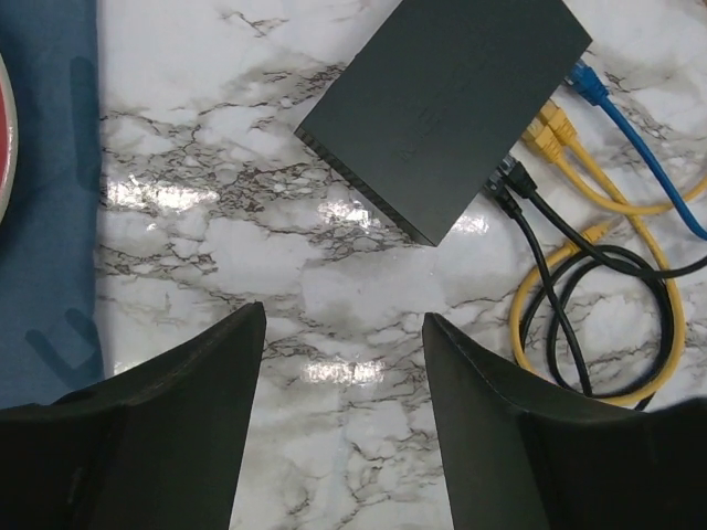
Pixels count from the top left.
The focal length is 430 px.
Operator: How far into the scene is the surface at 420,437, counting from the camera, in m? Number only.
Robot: 0.287
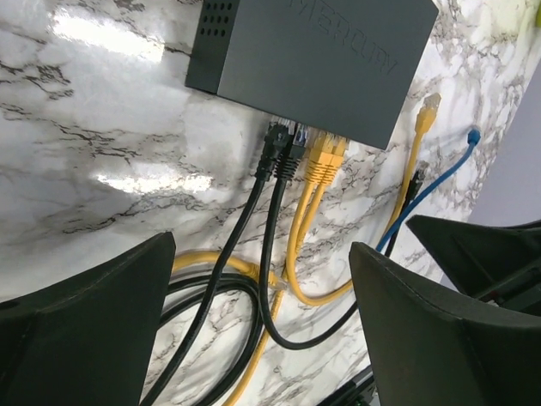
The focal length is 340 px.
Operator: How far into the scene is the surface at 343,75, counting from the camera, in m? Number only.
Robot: 0.184
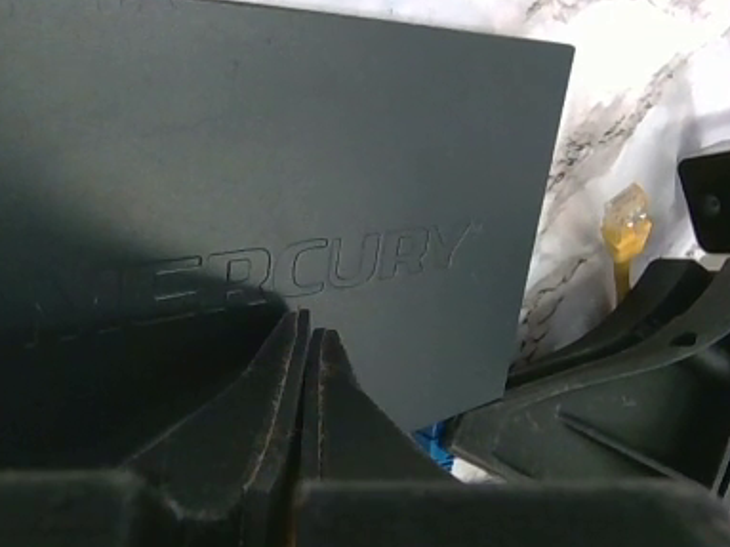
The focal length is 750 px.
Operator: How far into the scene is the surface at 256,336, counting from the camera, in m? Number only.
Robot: 0.146
